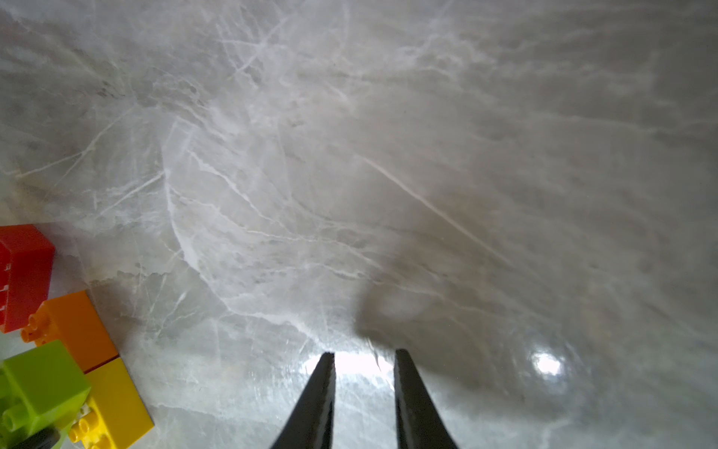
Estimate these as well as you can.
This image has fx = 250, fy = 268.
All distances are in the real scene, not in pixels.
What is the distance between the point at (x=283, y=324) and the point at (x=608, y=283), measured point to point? It's about 12.5 centimetres.
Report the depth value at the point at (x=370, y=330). The depth is 10.7 centimetres.
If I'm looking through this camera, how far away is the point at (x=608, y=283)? Roughly 7.9 centimetres from the viewpoint.
